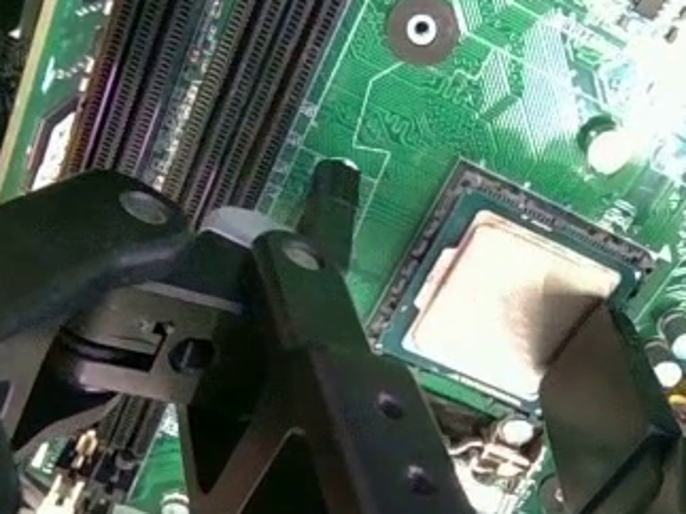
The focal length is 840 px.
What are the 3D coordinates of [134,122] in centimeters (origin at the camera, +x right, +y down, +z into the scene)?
(-3.5, -2.2, 14.6)

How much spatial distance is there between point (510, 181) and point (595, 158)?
15mm

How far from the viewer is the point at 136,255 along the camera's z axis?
99 millimetres

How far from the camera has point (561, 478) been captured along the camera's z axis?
0.14m

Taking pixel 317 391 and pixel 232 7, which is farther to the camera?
pixel 232 7

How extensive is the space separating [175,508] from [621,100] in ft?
0.42

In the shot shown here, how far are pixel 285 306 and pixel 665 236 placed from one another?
87 mm

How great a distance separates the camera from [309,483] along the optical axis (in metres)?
0.09

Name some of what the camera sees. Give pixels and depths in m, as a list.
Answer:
- cpu (508, 304): 0.157 m

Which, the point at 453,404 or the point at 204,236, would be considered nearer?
the point at 204,236

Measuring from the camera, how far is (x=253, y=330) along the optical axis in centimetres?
10.5

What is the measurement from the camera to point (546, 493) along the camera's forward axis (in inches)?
7.28

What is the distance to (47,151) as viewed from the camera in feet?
0.43

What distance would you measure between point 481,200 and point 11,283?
8.9 centimetres

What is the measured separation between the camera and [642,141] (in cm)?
14.7

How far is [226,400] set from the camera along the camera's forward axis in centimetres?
11.2

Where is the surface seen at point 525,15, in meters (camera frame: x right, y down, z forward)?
(0.030, -0.039, 0.140)

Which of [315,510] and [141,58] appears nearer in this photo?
[315,510]
